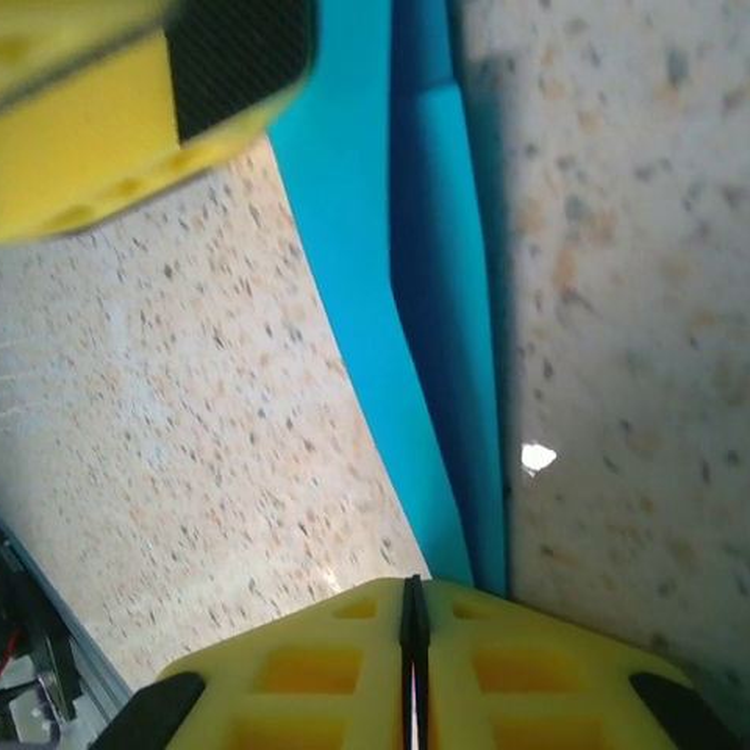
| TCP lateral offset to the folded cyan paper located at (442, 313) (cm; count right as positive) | 0.3 |
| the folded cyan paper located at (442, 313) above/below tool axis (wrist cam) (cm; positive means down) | -4.6 |
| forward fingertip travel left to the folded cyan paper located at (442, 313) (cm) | 0.5 |
